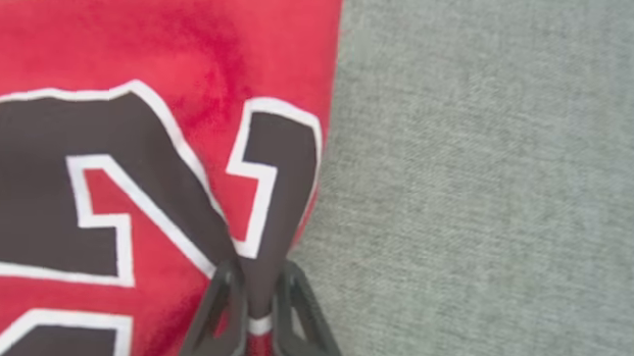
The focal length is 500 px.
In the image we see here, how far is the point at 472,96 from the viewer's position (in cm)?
14.8

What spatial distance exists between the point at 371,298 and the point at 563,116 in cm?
7.5

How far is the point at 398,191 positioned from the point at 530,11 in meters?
0.075

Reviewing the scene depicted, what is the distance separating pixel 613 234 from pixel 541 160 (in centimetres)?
2.5

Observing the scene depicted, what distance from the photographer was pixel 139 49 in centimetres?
12.3

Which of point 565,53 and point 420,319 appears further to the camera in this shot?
point 565,53

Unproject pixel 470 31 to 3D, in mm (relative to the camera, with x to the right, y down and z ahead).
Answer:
(43, -42, 159)

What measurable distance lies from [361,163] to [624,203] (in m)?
0.068

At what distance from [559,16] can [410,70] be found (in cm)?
5.2

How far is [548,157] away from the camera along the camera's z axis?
0.143 m

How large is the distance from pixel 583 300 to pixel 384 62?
0.079 meters

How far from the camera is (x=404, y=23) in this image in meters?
0.157

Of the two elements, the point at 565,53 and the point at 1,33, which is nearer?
the point at 1,33

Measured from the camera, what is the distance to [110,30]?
0.401 ft

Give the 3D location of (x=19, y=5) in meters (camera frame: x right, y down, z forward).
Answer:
(-0.074, -0.044, 0.121)

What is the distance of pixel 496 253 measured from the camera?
0.129 meters

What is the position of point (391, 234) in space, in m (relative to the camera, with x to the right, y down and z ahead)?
(0.018, 0.014, 0.127)

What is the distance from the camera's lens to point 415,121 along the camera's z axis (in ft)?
0.466

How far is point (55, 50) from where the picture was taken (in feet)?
0.405

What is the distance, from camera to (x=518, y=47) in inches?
6.25
